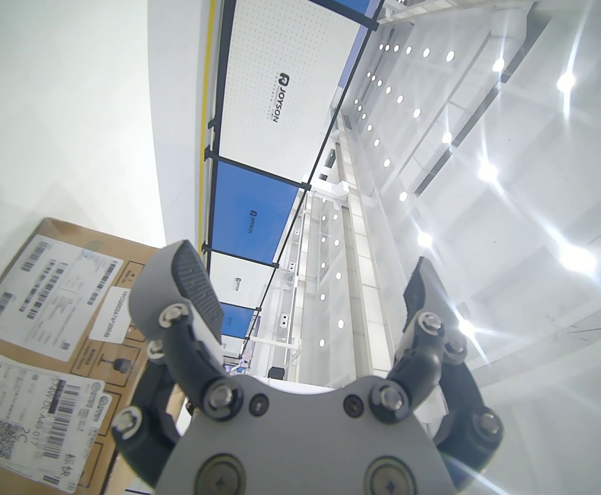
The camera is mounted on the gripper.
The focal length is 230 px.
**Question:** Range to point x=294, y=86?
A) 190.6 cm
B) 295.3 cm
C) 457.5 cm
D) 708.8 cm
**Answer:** A

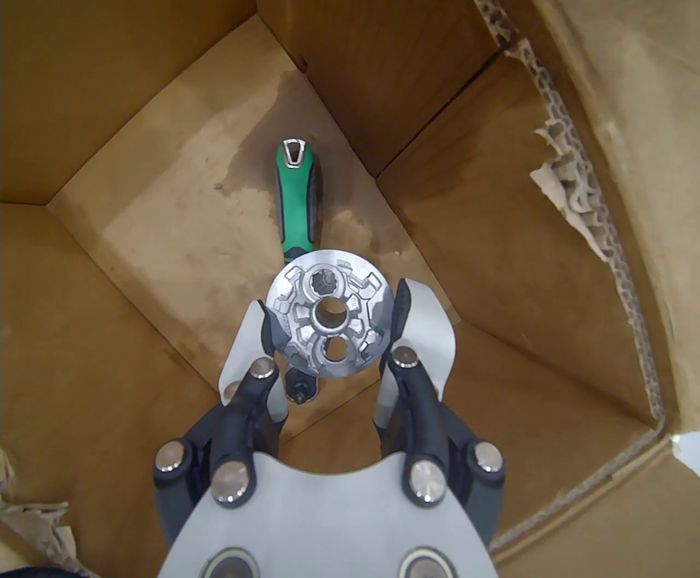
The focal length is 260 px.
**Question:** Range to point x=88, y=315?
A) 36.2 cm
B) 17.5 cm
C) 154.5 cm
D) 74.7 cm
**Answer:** B

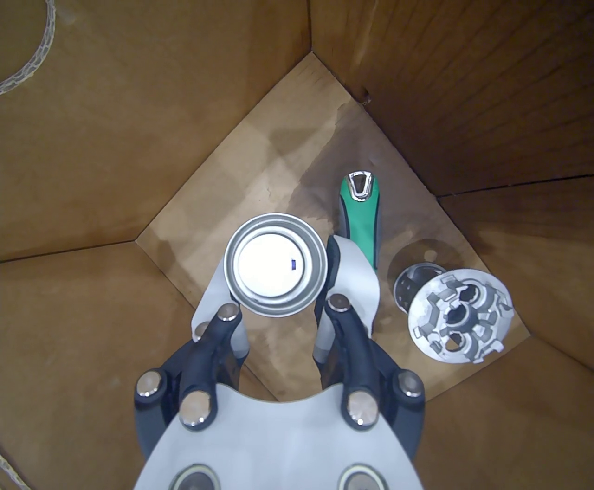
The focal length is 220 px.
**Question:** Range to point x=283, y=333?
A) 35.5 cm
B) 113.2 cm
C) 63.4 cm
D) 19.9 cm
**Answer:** D

